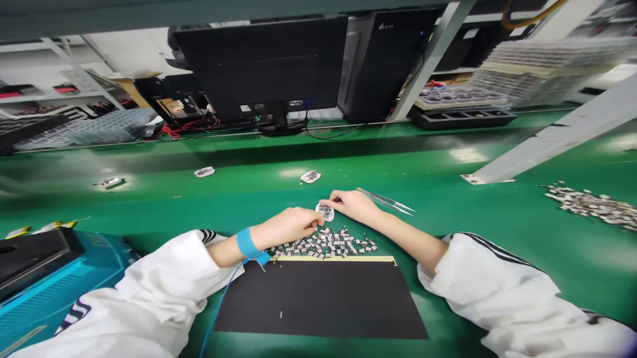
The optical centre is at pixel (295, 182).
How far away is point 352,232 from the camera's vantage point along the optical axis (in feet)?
0.935

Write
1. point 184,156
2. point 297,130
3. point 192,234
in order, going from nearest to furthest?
1. point 192,234
2. point 297,130
3. point 184,156

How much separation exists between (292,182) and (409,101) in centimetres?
58.0

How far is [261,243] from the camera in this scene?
21.0cm

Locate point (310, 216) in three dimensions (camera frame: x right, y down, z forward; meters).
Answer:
(0.023, 0.072, 0.243)

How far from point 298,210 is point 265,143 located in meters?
0.527

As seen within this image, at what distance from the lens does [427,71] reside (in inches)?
18.31

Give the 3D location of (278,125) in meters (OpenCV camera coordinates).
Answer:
(-0.069, -0.300, 0.615)

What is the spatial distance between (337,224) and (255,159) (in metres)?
0.627

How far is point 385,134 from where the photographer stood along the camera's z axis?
2.128 ft

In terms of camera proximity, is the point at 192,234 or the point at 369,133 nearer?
the point at 192,234

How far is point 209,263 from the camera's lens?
18.7 cm

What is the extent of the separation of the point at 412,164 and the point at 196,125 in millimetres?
791

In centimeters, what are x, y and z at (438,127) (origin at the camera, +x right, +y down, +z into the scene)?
(51.5, -26.0, 55.9)

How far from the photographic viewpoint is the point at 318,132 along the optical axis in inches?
25.53

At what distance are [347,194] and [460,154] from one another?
44.9 cm

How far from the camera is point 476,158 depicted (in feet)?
1.444

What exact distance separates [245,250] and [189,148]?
0.741 meters

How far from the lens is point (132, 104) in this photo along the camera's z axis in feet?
6.359

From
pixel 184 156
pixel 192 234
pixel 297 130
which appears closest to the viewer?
pixel 192 234

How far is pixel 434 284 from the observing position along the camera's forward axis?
191 millimetres
